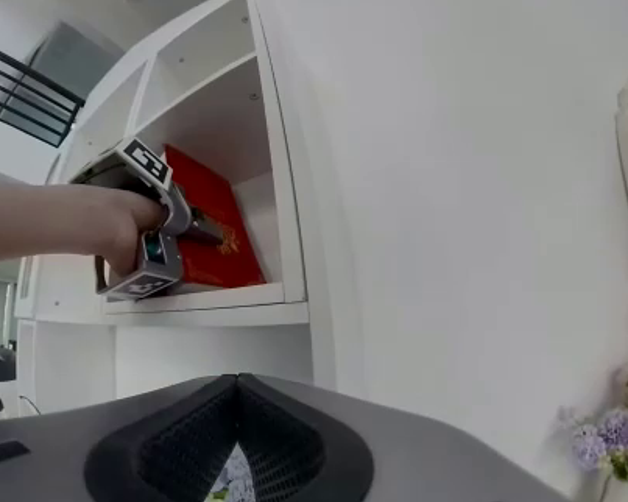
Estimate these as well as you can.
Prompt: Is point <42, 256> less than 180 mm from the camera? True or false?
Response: False

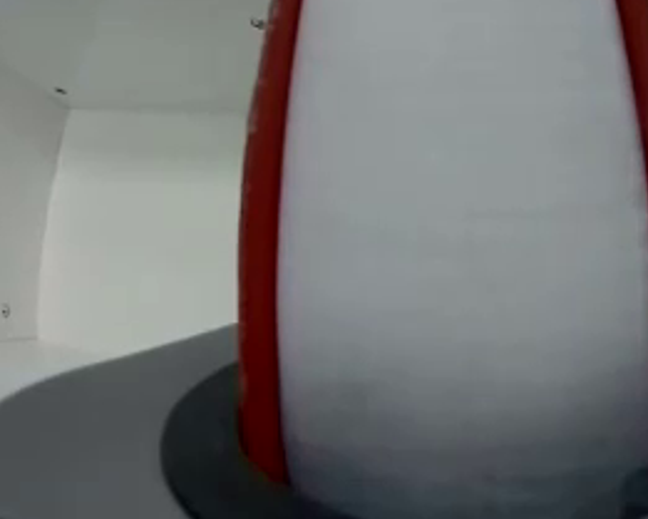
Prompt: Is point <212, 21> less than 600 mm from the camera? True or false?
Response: True

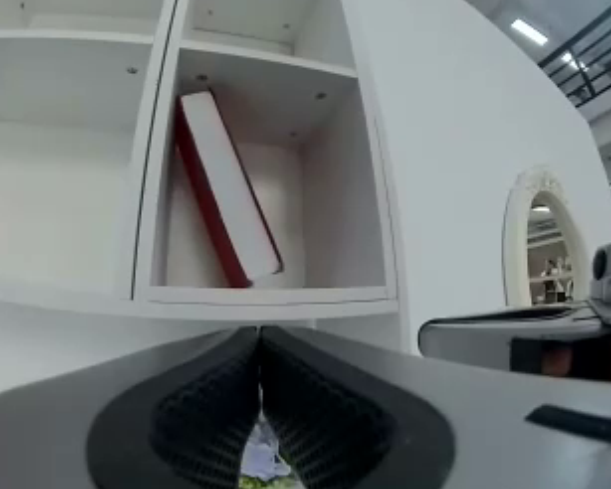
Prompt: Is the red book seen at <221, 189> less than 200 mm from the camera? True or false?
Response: False

